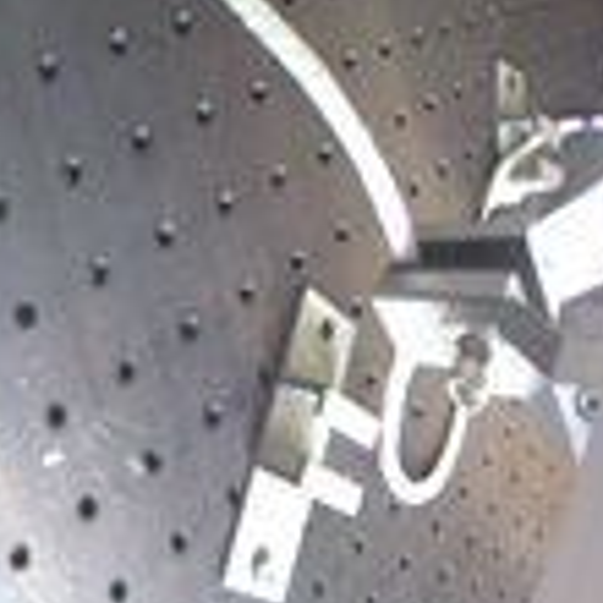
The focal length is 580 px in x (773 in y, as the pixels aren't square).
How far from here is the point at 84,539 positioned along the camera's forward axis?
0.545 feet

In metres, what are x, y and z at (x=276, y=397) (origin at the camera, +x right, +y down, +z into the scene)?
(-0.009, 0.026, 0.210)

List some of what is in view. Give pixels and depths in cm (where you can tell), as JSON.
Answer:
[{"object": "fixture", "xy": [304, 441], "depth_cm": 21.8}, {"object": "cable", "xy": [293, 63]}]

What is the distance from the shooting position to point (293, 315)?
0.22 metres

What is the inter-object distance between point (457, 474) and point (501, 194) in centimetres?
11.6

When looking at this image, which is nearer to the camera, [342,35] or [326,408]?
[326,408]

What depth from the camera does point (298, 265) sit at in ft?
0.73

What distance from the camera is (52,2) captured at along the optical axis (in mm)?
159

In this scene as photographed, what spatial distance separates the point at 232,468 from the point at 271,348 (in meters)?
0.04

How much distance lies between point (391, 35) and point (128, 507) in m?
0.19

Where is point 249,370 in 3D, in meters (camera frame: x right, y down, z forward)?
(-0.018, 0.018, 0.206)

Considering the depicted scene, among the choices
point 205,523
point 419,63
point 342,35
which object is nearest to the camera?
point 205,523

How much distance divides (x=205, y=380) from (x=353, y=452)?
0.07 meters

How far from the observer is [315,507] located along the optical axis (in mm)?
225

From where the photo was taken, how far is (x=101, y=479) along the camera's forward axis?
170mm

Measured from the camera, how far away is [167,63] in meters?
0.18

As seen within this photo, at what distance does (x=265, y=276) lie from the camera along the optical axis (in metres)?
0.21

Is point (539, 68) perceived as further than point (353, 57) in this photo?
Yes
